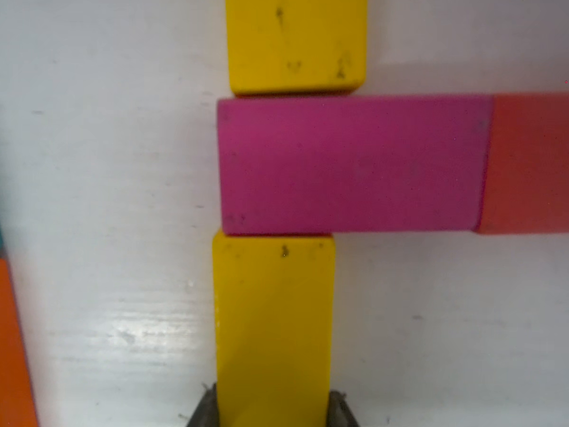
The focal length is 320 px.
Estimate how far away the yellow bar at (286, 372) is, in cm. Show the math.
Real size ≈ 2.9 cm
Opposite edges: (217, 372), (329, 372)
Size in pixels = 329 - 217 = 112 px
Depth = focal length · real size / size in pixels = 320 · 2.9 / 112 = 8.3 cm
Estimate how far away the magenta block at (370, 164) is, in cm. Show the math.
Real size ≈ 6.0 cm
Opposite edges: (219, 166), (485, 163)
Size in pixels = √((485 - 219)² + (166 - 163)²) = 266 px
Depth = focal length · real size / size in pixels = 320 · 6.0 / 266 = 7.2 cm
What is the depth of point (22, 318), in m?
0.10
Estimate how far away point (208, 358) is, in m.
0.10
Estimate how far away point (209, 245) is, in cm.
9.3
